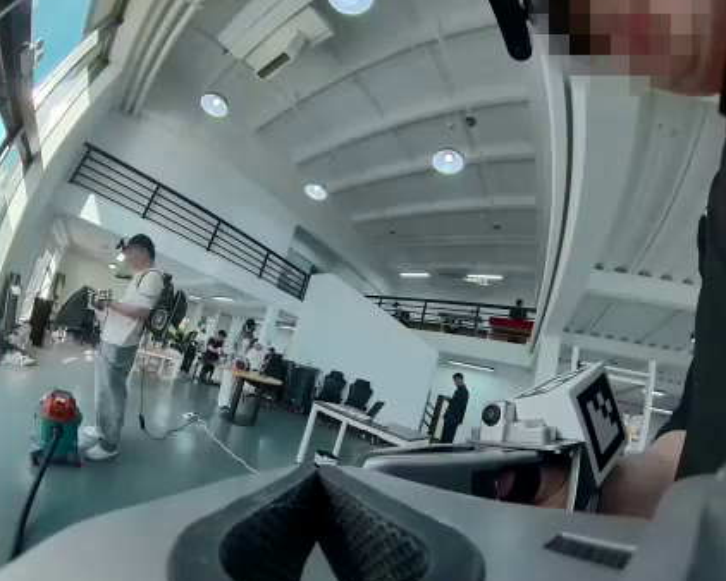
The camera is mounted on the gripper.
the spot at pixel (x=308, y=176) distance from lens - 7.10 m.
measured depth of the spot at pixel (x=437, y=215) - 7.44 m.
the spot at pixel (x=231, y=167) depth estimate - 5.52 m.
sensor-to-spot at pixel (x=123, y=341) distance - 1.33 m.
distance from camera to the spot at pixel (x=186, y=219) - 4.52 m.
closer to camera (the spot at pixel (x=324, y=291) vs the spot at pixel (x=284, y=396)) - The spot at pixel (x=284, y=396).
